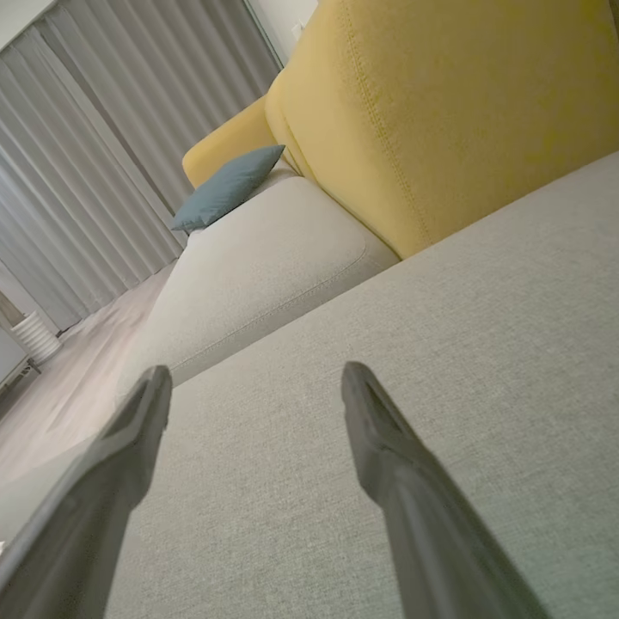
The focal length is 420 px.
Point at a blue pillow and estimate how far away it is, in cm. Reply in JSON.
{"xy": [236, 179], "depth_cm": 170.1}
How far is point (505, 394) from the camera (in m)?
0.23
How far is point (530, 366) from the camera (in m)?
0.24
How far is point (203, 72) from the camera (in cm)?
326.9
